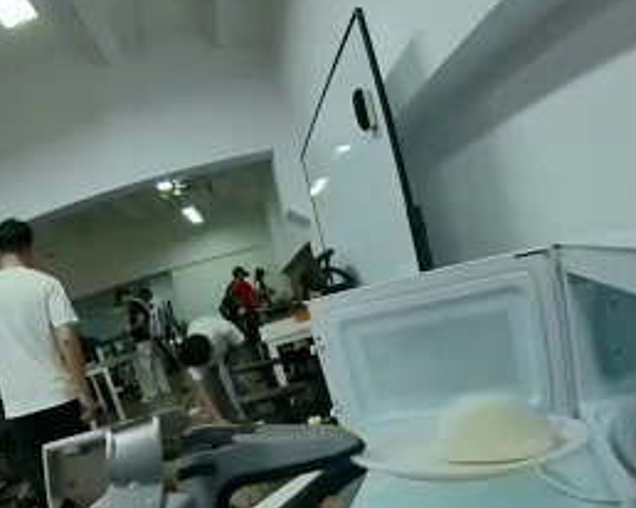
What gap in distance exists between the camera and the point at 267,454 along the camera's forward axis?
185mm

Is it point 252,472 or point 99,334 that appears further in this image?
point 99,334

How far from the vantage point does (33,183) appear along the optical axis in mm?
2766

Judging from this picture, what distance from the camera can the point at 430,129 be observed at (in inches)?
52.69

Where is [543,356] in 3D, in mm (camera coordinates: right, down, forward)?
(291, 122, 416)

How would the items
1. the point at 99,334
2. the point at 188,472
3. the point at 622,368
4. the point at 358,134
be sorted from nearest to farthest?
the point at 188,472 → the point at 622,368 → the point at 358,134 → the point at 99,334

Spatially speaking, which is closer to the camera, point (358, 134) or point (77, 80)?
point (358, 134)

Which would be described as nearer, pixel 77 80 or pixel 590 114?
pixel 590 114

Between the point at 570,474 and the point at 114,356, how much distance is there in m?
4.966

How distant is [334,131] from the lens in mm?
1447

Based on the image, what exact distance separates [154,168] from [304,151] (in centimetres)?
150.2

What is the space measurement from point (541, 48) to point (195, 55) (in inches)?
120.48

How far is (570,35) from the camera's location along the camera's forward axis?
67.5 centimetres

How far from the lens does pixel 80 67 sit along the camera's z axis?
2929mm

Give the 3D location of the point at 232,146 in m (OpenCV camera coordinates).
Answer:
(-0.688, -0.881, 3.071)

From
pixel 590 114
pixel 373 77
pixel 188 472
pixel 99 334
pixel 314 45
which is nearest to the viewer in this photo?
pixel 188 472

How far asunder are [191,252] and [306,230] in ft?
6.161

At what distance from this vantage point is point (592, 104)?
0.668 metres

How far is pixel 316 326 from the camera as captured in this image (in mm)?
566

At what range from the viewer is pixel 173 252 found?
4461 mm

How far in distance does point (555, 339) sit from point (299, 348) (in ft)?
8.047

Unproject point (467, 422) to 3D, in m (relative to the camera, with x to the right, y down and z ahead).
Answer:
(0.092, 0.101, 0.200)

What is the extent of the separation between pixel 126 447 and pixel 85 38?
12.108 feet
